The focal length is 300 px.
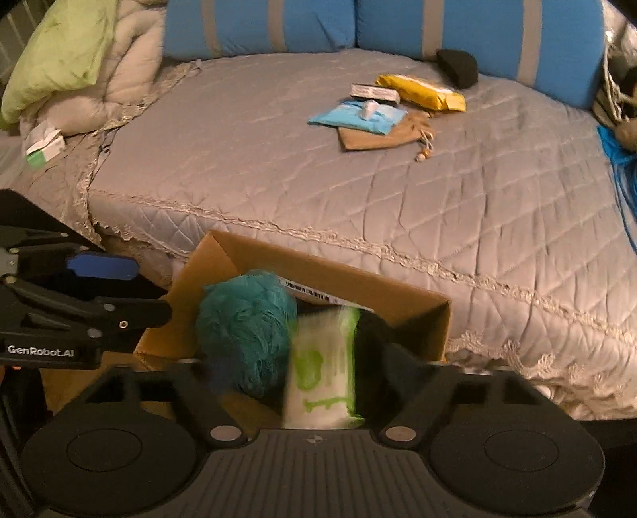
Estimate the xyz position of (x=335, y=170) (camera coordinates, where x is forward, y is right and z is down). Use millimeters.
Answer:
(355, 25, -132)

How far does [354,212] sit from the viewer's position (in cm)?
32.3

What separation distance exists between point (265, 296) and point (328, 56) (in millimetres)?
616

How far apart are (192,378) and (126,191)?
504 mm

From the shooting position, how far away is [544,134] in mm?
346

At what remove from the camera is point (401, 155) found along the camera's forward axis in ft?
1.16

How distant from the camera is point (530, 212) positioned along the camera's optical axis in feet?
0.92

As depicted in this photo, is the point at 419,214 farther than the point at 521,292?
Yes

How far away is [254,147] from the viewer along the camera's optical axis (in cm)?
40.6

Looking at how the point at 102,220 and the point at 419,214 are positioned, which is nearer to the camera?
the point at 419,214

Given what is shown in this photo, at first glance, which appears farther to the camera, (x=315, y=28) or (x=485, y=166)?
(x=315, y=28)

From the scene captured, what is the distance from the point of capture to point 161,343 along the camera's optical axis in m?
0.28

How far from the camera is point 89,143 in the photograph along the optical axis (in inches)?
20.48

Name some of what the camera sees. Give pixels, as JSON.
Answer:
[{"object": "white-and-green soft packet", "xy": [327, 371]}]

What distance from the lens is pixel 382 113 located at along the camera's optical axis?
378 millimetres

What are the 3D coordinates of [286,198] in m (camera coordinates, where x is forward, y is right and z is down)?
(0.348, -0.034, -0.094)

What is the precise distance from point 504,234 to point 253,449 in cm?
32.3

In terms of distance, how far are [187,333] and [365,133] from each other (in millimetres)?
343
